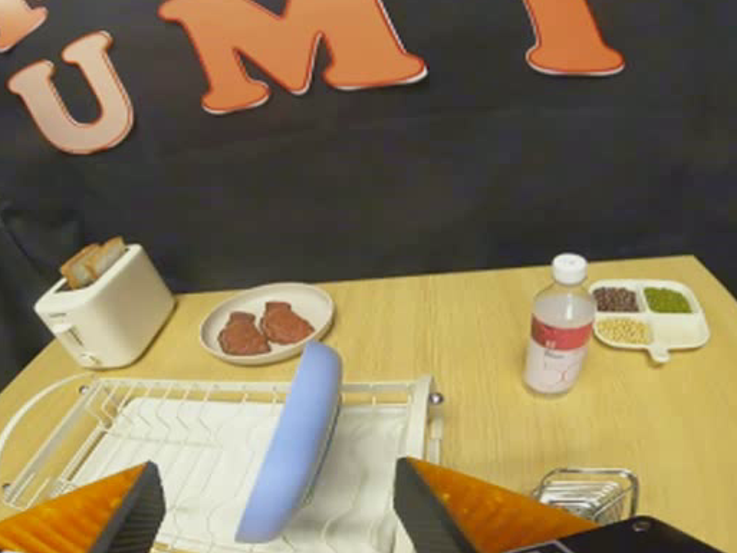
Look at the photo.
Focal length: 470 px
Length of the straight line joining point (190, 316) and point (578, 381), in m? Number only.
0.579

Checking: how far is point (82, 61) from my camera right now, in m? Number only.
0.594

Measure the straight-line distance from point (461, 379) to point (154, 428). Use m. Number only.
0.369

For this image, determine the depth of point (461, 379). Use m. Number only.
0.515

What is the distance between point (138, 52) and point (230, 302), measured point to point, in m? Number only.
0.480

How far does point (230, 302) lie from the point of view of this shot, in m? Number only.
0.697

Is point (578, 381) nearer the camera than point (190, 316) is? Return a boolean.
true

